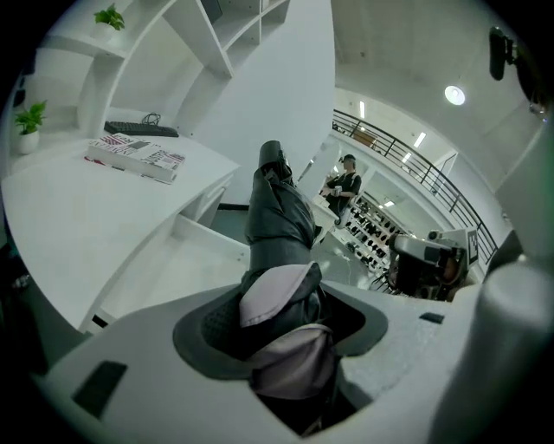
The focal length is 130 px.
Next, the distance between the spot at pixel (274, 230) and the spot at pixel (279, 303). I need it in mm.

53 mm.

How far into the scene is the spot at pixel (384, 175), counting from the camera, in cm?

297.1 cm.

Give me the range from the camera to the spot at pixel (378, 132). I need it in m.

3.045 m.

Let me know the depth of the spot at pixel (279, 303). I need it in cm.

7.5 cm.

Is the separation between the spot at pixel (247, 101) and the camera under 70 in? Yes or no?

Yes.

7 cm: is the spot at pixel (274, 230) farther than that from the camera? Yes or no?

Yes.

